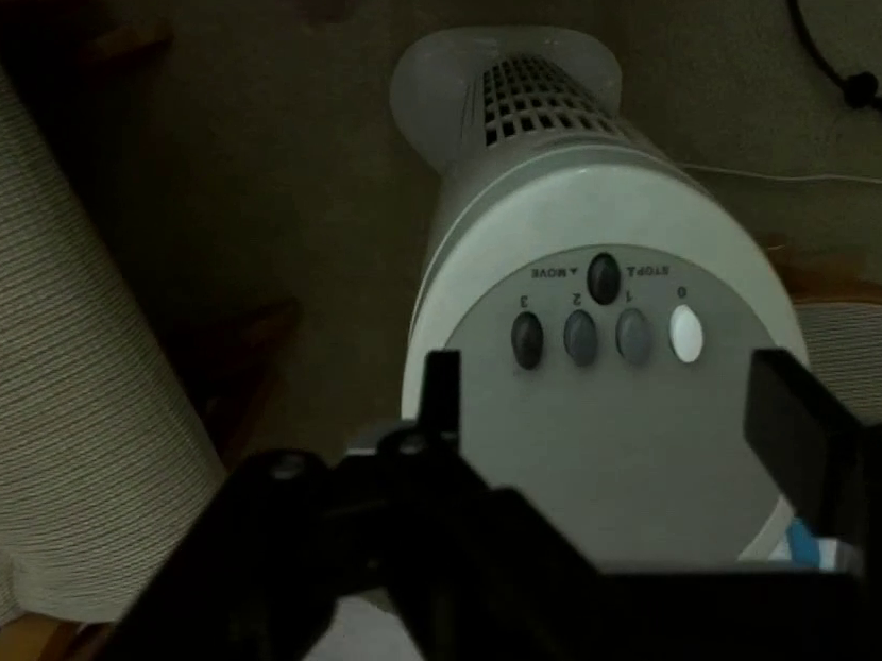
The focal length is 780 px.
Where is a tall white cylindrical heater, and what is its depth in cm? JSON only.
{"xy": [606, 299], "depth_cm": 26.1}
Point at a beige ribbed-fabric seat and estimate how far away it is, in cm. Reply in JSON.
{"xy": [1, 469], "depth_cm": 58.1}
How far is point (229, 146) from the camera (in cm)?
96.4
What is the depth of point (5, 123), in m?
0.524
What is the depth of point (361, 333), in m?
1.057
